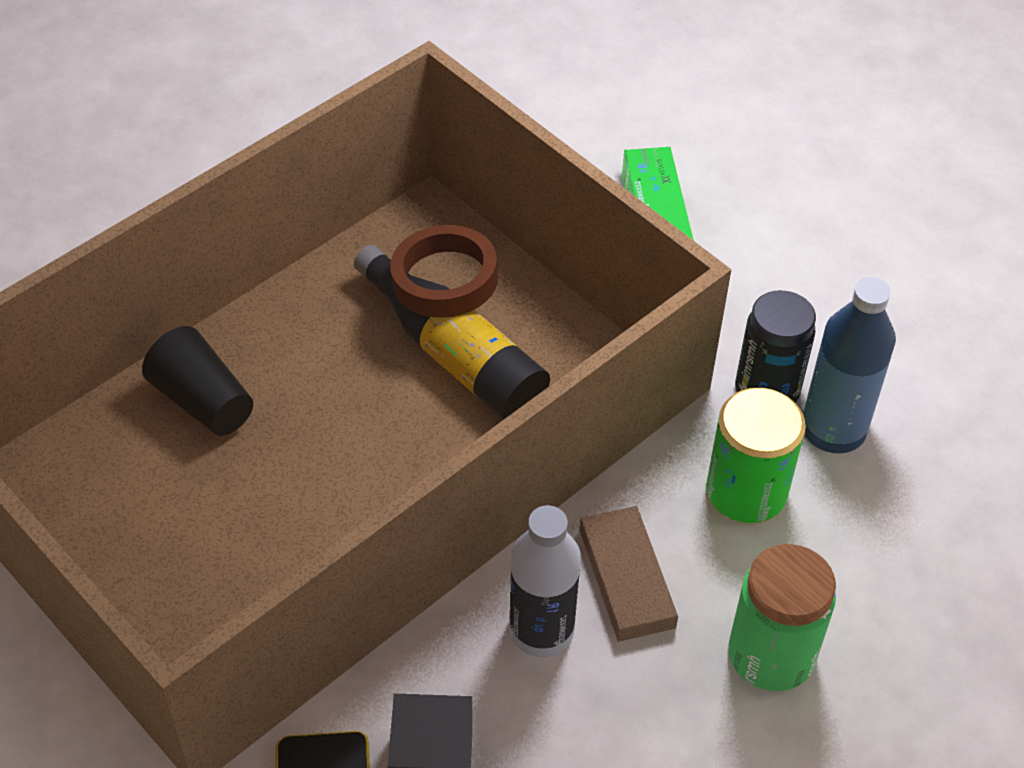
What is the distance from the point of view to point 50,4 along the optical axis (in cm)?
191.7

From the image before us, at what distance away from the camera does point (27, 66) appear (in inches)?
72.95

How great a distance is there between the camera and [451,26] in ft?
6.249

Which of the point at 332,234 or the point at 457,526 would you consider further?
the point at 332,234

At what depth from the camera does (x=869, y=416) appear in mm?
1517

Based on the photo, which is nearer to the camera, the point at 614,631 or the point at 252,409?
the point at 614,631

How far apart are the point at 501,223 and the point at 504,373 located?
233mm

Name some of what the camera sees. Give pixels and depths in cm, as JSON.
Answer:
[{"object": "box", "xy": [628, 573], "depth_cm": 144.1}]

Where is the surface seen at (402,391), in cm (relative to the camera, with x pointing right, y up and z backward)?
(-10.3, -0.7, -158.1)

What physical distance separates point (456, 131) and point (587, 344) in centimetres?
25.2

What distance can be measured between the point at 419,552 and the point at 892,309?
1.892ft

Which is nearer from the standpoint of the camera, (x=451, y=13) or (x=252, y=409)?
(x=252, y=409)

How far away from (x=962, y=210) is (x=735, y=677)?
609 mm

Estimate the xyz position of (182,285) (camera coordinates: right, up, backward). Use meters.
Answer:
(-0.309, 0.092, -1.576)

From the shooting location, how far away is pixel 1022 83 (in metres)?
1.861

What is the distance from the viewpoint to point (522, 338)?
162.2 centimetres

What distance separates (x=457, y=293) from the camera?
5.064ft

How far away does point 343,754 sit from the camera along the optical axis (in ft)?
4.424
